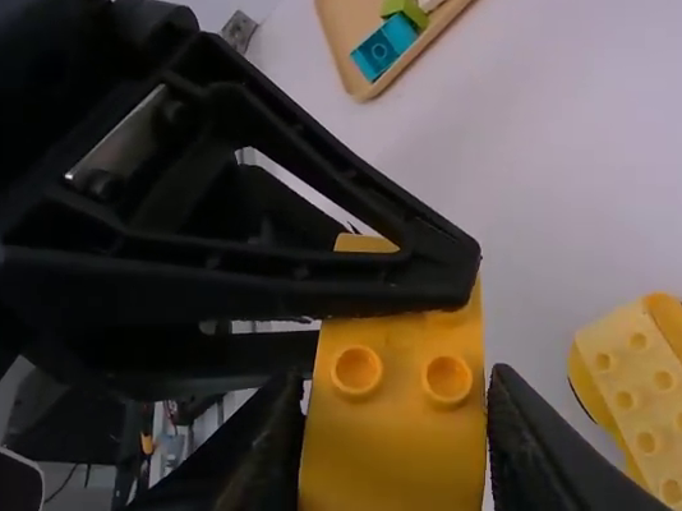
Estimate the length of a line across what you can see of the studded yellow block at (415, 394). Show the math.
Real span ≈ 2.9 cm
Edges: (310, 394), (484, 394)
Span in the image = 484 - 310 = 174 px
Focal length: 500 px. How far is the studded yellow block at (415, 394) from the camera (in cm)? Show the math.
Depth = focal length × real span / span in the image = 500 × 2.9 / 174 = 8.3 cm
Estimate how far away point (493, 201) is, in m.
0.32
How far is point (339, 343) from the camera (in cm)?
8.9
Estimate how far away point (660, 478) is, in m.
0.17
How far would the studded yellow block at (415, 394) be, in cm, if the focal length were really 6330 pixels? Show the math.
Depth = focal length × real span / span in the image = 6330 × 2.9 / 174 = 105.5 cm
